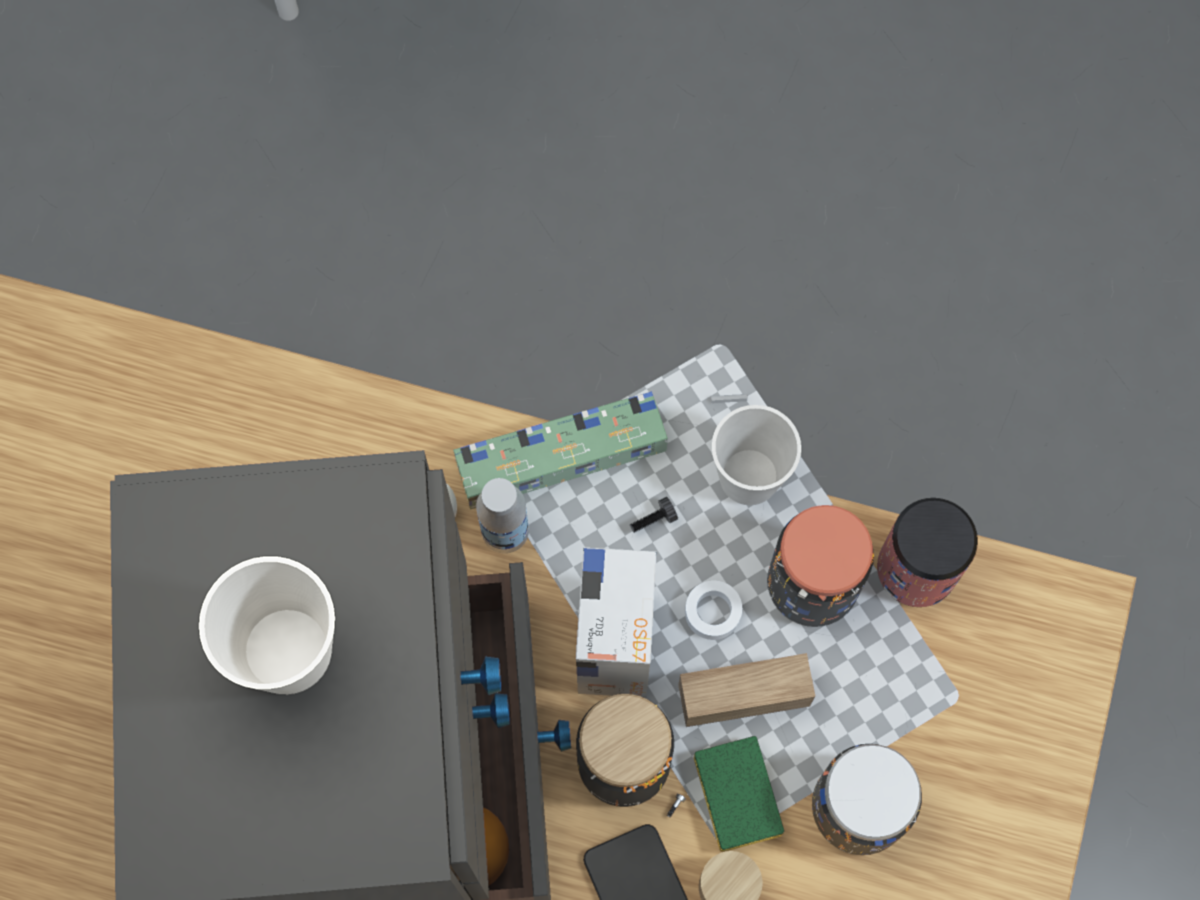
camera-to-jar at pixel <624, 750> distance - 6 feet
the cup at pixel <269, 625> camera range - 5 feet
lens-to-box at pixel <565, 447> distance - 6 feet
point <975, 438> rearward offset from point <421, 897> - 4 feet
